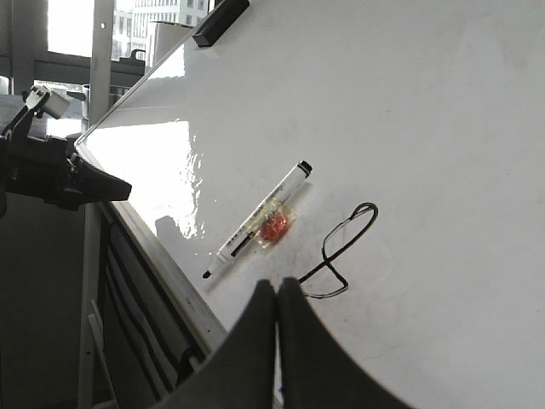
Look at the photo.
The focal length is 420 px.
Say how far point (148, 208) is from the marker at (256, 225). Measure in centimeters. 23.5 centimetres
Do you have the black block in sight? Yes
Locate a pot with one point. No pot in view
